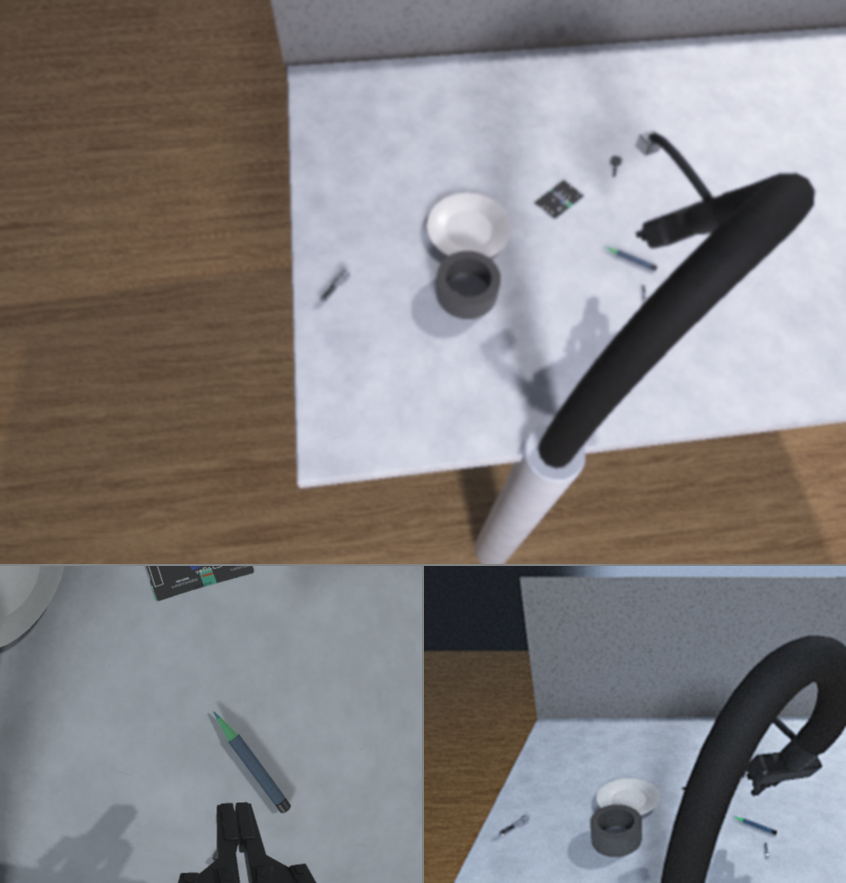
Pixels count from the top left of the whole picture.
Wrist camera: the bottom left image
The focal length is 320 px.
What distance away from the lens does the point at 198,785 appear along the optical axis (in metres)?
0.253

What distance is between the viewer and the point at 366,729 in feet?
0.815

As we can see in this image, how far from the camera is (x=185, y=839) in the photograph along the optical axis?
25.6 centimetres

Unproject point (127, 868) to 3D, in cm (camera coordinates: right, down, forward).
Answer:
(-7.4, 13.0, 25.9)

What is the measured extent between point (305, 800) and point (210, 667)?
13.4 cm

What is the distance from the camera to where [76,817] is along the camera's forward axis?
0.844 feet

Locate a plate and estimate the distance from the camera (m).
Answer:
(5, 578), 0.243 m

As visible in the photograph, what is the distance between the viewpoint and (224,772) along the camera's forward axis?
9.94 inches

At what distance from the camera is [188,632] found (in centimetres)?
24.7

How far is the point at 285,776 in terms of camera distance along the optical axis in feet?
0.826

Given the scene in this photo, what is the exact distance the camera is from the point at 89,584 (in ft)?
0.808

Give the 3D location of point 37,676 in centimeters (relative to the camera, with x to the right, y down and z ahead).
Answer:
(-15.4, -4.3, 25.1)

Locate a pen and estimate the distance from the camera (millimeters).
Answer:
(255, 766), 241 millimeters
